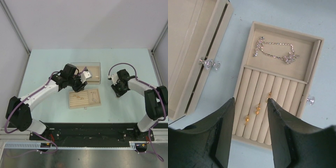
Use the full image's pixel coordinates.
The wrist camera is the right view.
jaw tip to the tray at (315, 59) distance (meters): 0.168
